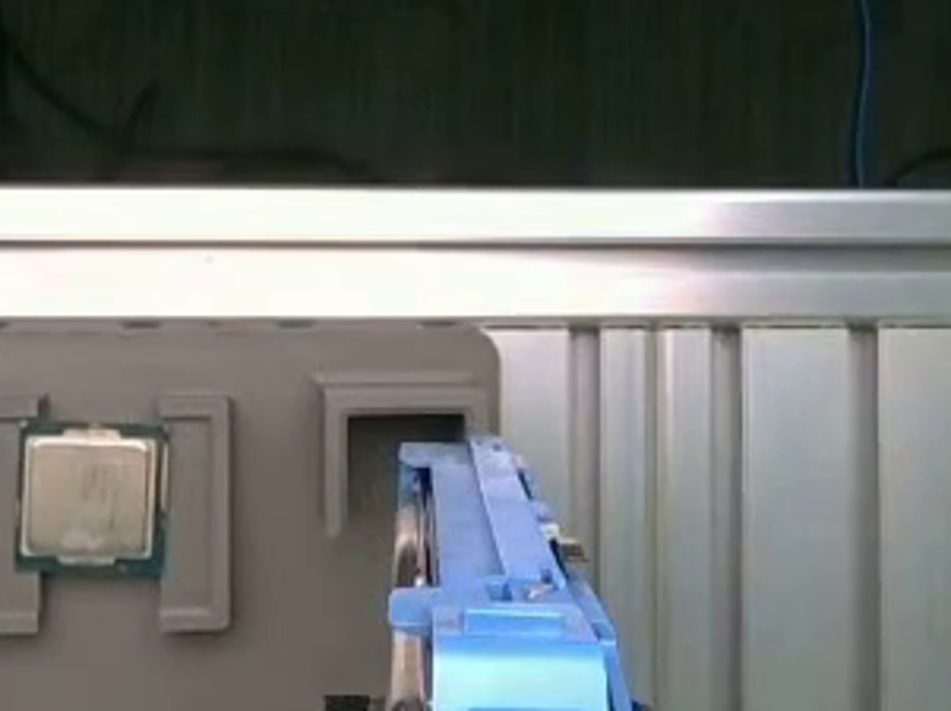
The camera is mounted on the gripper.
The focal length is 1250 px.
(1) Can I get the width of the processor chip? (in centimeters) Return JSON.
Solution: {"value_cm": 3.5}
